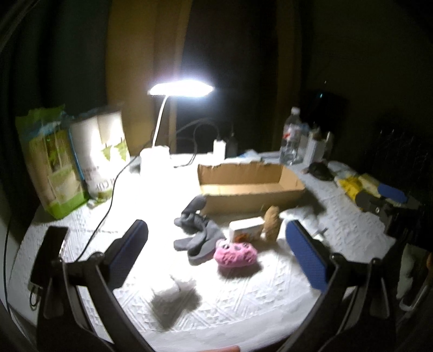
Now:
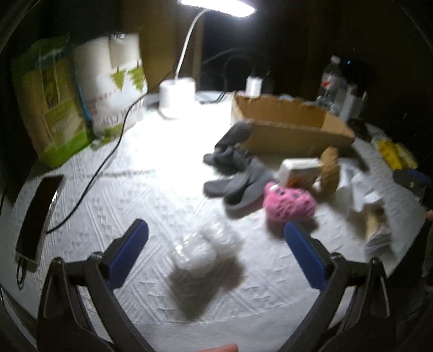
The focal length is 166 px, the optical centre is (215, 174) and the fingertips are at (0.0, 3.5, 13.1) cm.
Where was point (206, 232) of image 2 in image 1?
[173, 274]
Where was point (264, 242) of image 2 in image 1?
[216, 280]
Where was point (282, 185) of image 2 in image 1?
[229, 241]
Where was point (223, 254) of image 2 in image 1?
[183, 287]
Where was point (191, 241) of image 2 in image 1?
[164, 279]
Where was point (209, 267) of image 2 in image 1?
[175, 296]
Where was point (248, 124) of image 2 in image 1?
[203, 197]
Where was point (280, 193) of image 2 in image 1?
[226, 247]
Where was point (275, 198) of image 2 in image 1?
[221, 251]
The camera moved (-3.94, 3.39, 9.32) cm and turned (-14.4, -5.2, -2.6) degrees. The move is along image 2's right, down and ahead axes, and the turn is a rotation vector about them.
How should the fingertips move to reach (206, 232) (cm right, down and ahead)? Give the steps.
In image 1: (173, 274)
Lens distortion: too large to triangulate
Depth ≈ 15.2 cm
Right of the camera ≈ -0.8 cm
Down from the camera ≈ 5.5 cm
From the fingertips = (right, down, depth) - fingertips = (-0.8, 5.5, 15.2) - (0.0, 3.5, 13.1) = (-0.8, 2.0, 2.1) cm
If I closed now, would that point be between the fingertips? no
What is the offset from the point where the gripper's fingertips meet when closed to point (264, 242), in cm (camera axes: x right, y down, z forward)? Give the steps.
In image 1: (216, 280)
Lens distortion: too large to triangulate
Depth ≈ 17.4 cm
Right of the camera ≈ 5.7 cm
Down from the camera ≈ 7.8 cm
From the fingertips = (right, down, depth) - fingertips = (5.7, 7.8, 17.4) - (0.0, 3.5, 13.1) = (5.7, 4.3, 4.3) cm
If I closed now, would that point be between the fingertips? no
